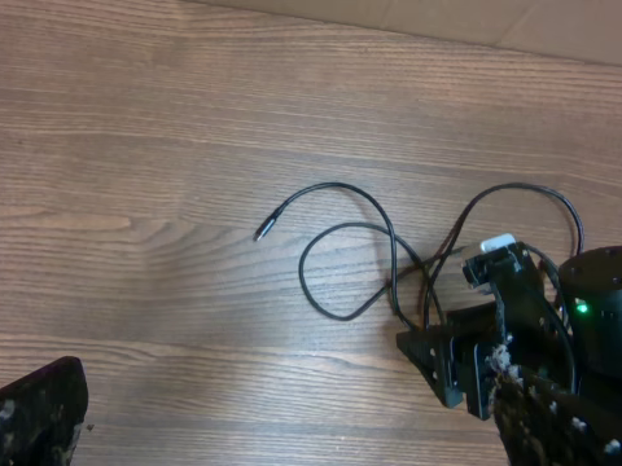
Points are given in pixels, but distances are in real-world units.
The distance of the spot at column 289, row 119 from the spot at column 525, row 189 is about 11.4 in.
The scene depth at the spot at column 267, row 176 is 17.9 in.
The spot at column 71, row 227 and the spot at column 233, row 430 sit about 10.2 in from each other.
The actual distance between the spot at column 280, row 170 and the spot at column 267, row 176 is close to 0.6 in.
The image puts the spot at column 280, row 170 at a depth of 18.1 in.
Seen from the camera, the spot at column 525, row 189 lies at a depth of 19.8 in.
